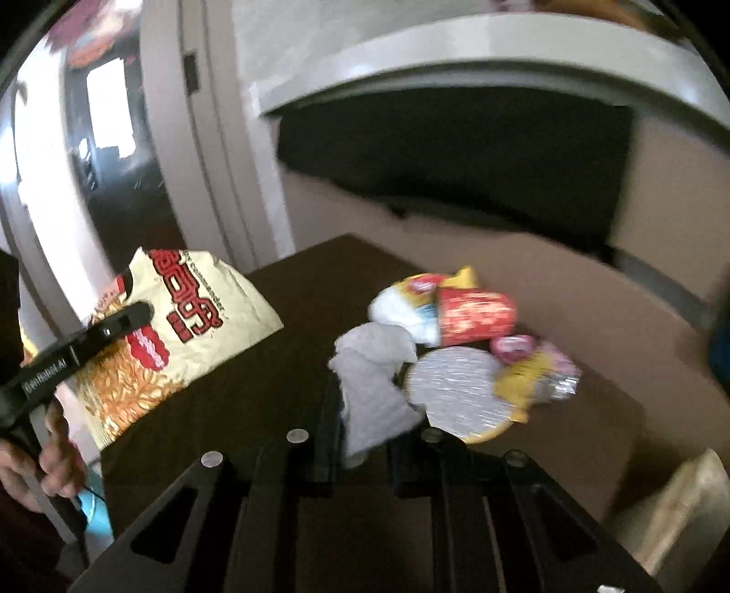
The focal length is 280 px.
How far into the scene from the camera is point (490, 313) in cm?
26.7

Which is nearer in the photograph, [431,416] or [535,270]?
[431,416]

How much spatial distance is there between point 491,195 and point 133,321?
33.5 cm

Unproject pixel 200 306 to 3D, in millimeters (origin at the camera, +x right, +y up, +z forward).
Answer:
(-118, 2, 179)

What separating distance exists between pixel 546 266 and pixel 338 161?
35.0cm

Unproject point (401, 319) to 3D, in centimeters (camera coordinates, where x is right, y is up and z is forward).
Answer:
(3.9, -1.1, 28.4)

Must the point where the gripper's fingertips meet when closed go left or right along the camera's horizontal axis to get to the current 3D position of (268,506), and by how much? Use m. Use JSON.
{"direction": "left", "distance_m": 0.022}

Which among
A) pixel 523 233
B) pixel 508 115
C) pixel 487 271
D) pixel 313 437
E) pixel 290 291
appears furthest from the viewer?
pixel 290 291

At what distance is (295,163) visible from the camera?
0.522 meters

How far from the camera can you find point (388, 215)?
44.6 cm

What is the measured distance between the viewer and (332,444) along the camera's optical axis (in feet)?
0.234

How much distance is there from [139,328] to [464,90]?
36.5cm

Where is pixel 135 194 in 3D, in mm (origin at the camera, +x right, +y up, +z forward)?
(-1170, 587, 992)

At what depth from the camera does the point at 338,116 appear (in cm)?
38.0

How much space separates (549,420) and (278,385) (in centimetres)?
27.6

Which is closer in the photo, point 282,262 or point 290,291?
point 290,291

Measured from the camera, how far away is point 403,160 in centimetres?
32.3

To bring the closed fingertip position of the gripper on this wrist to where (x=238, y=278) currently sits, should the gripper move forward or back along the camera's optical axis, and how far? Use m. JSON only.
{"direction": "forward", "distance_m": 0.078}

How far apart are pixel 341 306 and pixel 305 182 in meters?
0.409

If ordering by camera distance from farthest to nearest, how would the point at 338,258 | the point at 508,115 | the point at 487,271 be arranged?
the point at 338,258
the point at 487,271
the point at 508,115

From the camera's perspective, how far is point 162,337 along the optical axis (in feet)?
0.508

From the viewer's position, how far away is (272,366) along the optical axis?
29.8 centimetres

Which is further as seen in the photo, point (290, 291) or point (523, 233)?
point (290, 291)

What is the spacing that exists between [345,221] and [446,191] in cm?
29.6

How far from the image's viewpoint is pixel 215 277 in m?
0.194

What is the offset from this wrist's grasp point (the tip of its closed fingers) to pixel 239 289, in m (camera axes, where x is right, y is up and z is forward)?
(-0.097, 0.051, 0.074)

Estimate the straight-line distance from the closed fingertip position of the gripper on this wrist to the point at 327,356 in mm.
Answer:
181
